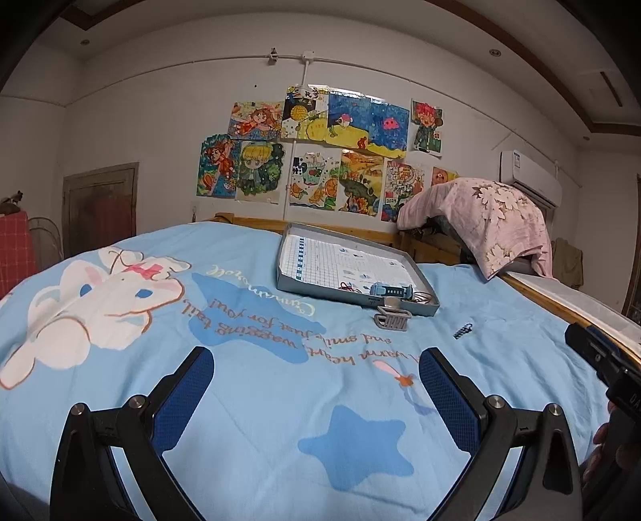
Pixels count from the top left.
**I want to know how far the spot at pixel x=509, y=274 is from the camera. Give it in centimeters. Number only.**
65.6

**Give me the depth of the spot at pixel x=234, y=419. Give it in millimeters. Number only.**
171

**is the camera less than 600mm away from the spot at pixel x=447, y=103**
No.

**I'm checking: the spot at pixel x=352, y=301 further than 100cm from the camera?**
No.

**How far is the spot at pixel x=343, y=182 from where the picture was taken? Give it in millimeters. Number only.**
1336

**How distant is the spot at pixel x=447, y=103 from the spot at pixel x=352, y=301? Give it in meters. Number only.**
1.650

